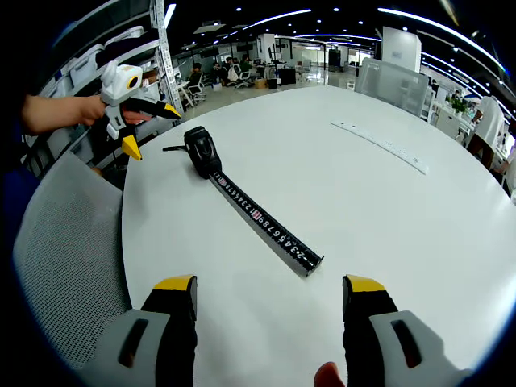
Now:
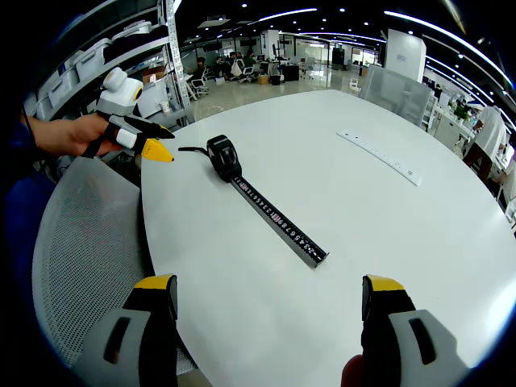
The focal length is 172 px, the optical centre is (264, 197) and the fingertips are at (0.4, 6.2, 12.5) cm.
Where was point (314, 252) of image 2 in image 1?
[303, 257]
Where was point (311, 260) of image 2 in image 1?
[300, 267]
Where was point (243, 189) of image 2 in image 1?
[222, 184]
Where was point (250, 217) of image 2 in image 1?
[228, 215]
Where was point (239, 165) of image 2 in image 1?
[219, 159]
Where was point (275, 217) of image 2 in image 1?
[255, 214]
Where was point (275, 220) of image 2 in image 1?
[255, 218]
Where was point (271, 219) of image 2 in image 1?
[250, 217]
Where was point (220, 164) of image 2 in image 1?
[196, 157]
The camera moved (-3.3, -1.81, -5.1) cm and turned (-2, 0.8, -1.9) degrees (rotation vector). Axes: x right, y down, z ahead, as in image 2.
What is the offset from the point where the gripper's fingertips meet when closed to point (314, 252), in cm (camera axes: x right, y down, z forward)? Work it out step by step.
In image 1: (303, 257)
Lens distortion: too large to triangulate
Depth ≈ 22.6 cm
Right of the camera ≈ 7.0 cm
Down from the camera ≈ 7.7 cm
Offset = (right, down, depth) − fingertips = (7.0, 7.7, 22.6) − (0.4, 6.2, 12.5) = (6.6, 1.5, 10.1) cm
Would the fingertips close on that exact spot? no
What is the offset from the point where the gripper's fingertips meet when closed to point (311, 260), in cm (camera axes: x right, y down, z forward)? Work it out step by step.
In image 1: (300, 267)
Lens distortion: too large to triangulate
Depth ≈ 22.7 cm
Right of the camera ≈ 6.7 cm
Down from the camera ≈ 9.0 cm
Offset = (right, down, depth) − fingertips = (6.7, 9.0, 22.7) − (0.4, 6.2, 12.5) = (6.3, 2.8, 10.2) cm
Would the fingertips close on that exact spot? no
